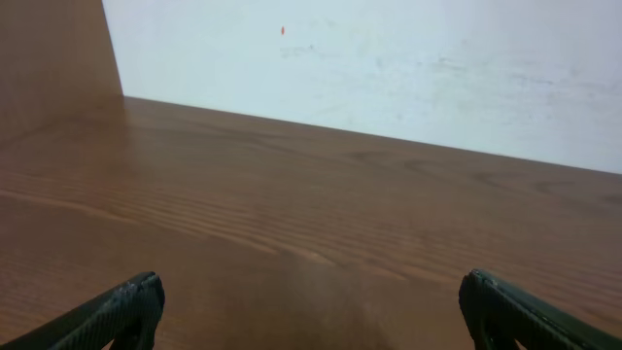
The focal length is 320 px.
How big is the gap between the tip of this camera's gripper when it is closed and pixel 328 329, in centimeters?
18.9

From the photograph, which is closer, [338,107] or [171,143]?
[171,143]

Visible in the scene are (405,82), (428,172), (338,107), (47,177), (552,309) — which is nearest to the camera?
(552,309)

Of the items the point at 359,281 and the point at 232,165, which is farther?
the point at 232,165

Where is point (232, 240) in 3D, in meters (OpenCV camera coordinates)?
(-0.086, 0.069, 0.337)

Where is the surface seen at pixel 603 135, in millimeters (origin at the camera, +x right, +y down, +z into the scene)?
(502, -70, 542)

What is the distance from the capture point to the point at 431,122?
585mm

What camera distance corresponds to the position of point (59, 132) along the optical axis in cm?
50.9

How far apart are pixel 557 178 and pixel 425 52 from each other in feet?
1.008

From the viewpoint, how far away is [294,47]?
56.3 cm

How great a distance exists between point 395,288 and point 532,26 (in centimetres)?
46.6

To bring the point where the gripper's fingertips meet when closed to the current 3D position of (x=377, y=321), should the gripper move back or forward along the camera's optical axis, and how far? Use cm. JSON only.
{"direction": "forward", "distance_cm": 17.5}

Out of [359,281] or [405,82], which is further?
[405,82]

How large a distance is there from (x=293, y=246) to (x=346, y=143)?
278 mm

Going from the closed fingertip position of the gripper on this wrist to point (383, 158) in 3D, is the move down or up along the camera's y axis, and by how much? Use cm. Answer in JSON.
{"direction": "up", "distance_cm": 6.2}

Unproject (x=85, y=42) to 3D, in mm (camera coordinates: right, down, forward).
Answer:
(-417, -243, 569)

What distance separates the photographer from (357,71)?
0.564m

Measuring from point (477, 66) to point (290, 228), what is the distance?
0.421m

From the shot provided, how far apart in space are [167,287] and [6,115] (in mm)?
420

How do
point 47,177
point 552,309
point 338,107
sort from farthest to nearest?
point 338,107 > point 47,177 > point 552,309

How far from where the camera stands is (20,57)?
47.2 cm

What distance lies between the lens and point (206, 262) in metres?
0.309

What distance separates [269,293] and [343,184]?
0.209 meters

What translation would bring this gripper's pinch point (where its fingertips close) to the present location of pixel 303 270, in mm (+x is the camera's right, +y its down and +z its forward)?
(-9, 60, 215)

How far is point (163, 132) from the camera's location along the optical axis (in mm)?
542

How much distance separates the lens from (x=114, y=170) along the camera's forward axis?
43.0 cm

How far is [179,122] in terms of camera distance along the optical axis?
0.579 meters
